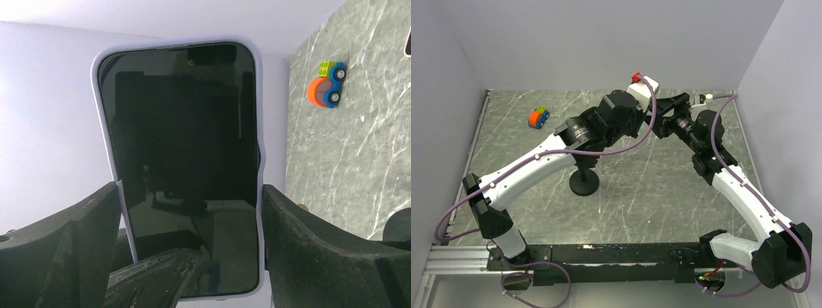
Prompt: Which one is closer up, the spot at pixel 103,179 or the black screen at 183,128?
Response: The black screen at 183,128

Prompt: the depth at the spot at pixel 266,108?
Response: 88.2 centimetres

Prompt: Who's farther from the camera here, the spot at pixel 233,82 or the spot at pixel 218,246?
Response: The spot at pixel 218,246

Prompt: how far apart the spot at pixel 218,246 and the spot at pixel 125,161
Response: 6.8 centimetres

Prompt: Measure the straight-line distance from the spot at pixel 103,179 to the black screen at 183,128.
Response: 72.1 centimetres

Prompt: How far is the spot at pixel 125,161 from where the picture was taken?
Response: 13.4 centimetres

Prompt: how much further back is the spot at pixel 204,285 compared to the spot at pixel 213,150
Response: 2.9 centimetres

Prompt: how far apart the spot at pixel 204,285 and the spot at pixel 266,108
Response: 77.7 centimetres

